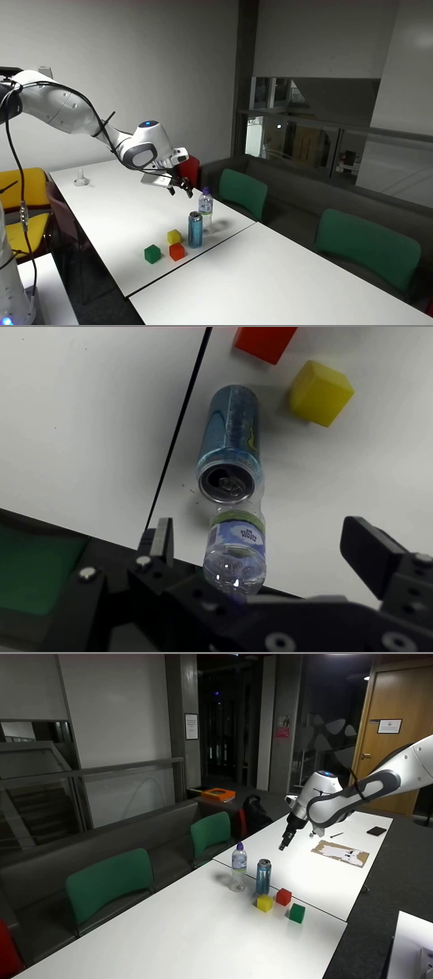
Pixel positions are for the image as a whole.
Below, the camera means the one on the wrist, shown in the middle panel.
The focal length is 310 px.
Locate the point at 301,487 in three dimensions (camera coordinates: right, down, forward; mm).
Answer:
(135, -3, 508)

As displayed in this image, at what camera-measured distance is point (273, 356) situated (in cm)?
33.1

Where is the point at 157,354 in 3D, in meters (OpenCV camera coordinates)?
(-0.075, -0.170, 0.385)

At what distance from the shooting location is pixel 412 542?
0.57 meters

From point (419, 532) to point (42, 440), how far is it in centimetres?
65.0

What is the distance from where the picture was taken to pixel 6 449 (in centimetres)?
50.6

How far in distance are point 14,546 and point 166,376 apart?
83.6cm

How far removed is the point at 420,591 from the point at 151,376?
386mm

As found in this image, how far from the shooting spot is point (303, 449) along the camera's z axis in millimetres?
460

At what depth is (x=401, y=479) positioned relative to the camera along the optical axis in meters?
0.48

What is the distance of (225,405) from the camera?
0.36m

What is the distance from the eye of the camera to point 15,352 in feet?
1.30

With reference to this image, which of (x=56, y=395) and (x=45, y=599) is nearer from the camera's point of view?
(x=56, y=395)

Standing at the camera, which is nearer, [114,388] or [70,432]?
[114,388]

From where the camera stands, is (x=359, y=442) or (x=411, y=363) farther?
(x=359, y=442)

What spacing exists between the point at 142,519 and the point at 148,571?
0.50 meters

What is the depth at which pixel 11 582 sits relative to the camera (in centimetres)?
86.8
